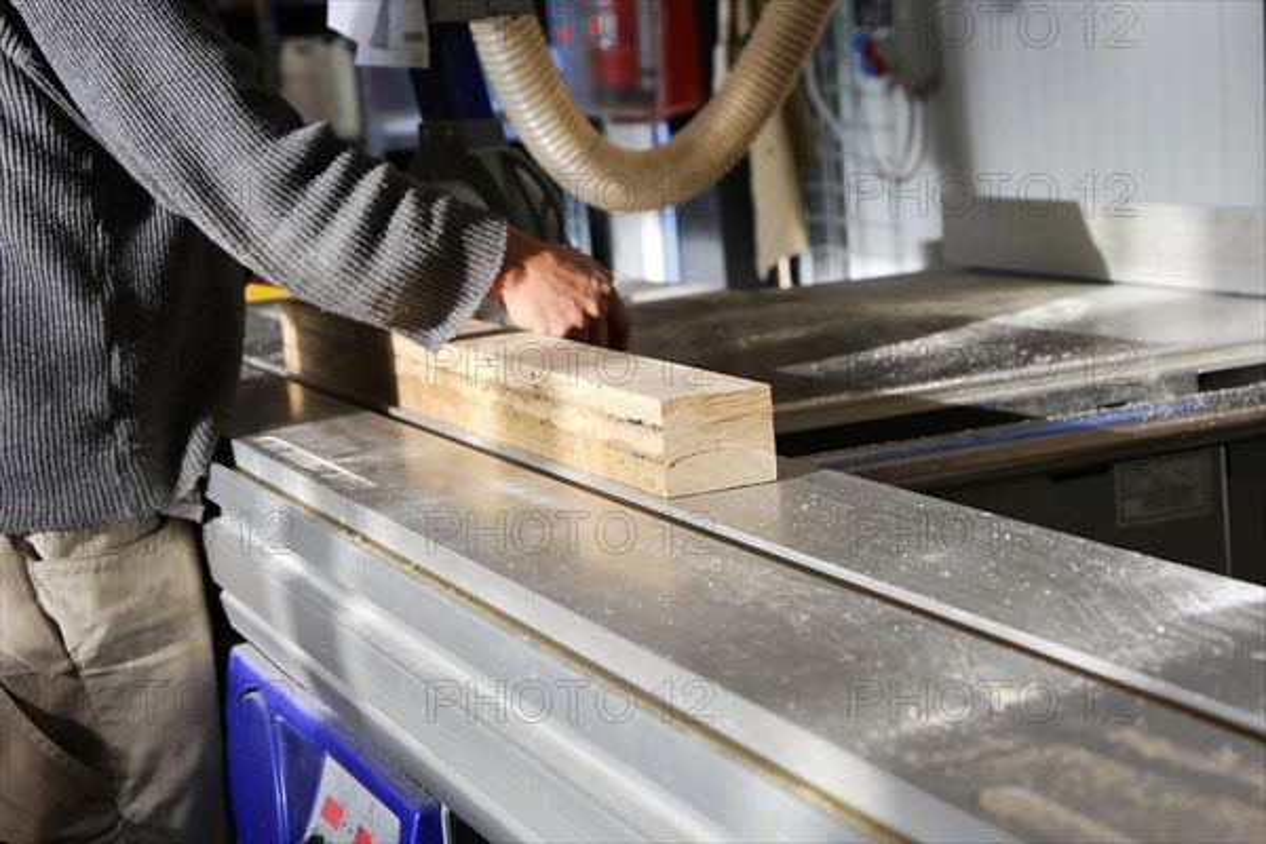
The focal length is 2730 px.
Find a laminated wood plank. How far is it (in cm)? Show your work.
Pixel: (553, 399)
Edges: (288, 340), (773, 450)
Apparent span = √((773 - 288)² + (450 - 340)²) = 497 px
Physical span ≈ 38.0 cm
Distance = focal length × physical span / apparent span = 2730 × 38.0 / 497 = 208.7 cm
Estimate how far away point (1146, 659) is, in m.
1.588
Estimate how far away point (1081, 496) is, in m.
2.387
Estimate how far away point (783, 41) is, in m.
3.118
